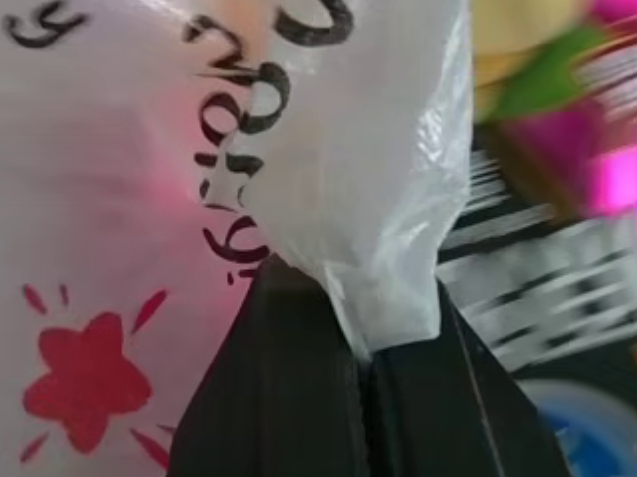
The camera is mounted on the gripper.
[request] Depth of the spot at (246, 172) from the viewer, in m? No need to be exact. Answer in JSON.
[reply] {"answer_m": 0.08}
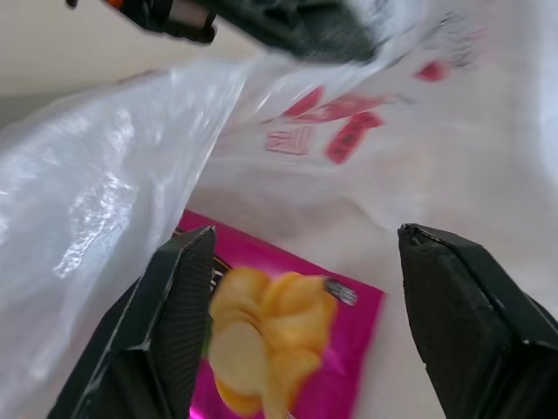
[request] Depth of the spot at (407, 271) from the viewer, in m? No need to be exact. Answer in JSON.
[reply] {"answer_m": 0.10}
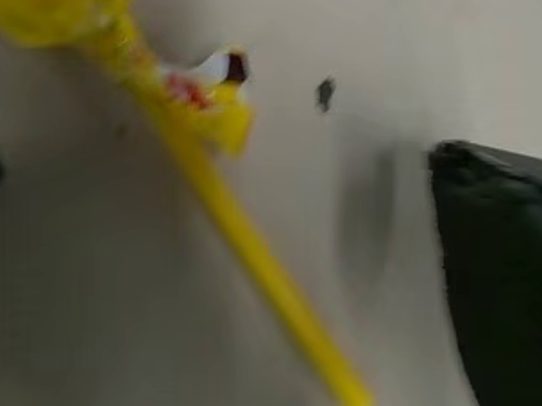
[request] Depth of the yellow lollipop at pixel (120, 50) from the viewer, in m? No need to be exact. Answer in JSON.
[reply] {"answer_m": 0.09}
